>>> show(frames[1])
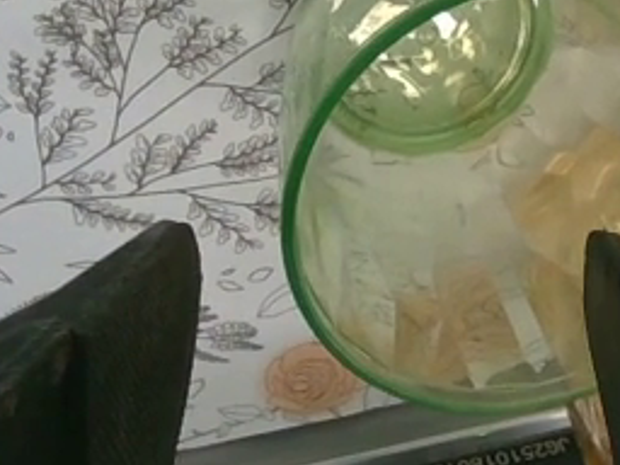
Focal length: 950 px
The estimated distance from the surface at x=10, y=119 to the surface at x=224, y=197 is 6 centimeters.
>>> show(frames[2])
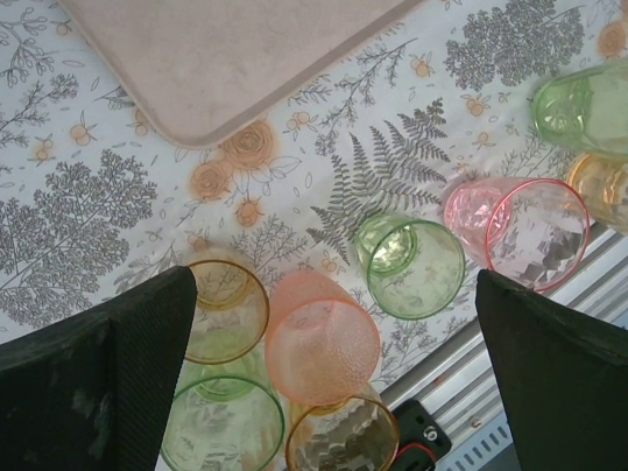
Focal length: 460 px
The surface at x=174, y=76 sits 33 centimeters from the camera.
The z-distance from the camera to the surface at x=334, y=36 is 35 centimeters.
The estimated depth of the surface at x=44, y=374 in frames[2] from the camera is 8 centimeters.
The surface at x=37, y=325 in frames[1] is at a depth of 10 centimeters.
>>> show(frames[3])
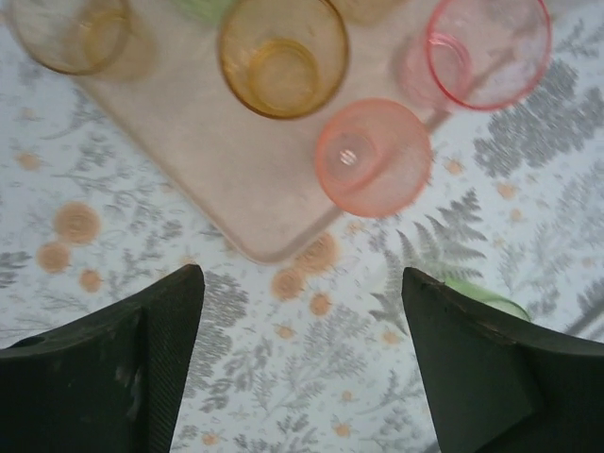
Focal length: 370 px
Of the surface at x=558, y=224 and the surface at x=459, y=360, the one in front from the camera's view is the surface at x=459, y=360.
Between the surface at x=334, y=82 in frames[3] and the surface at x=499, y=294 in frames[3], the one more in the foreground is the surface at x=334, y=82 in frames[3].
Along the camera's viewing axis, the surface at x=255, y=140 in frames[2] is 36 centimeters out.
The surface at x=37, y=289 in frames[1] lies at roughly 26 centimeters from the camera.
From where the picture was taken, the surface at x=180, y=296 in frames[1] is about 14 centimeters away.
